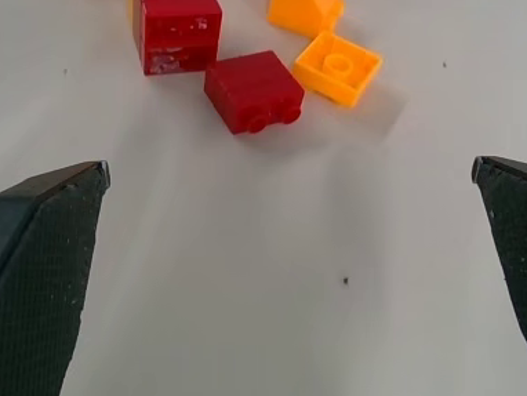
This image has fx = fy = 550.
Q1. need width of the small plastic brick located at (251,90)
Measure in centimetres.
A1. Somewhere near 3.5 cm.

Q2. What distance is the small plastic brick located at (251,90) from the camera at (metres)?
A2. Close to 0.213 m.

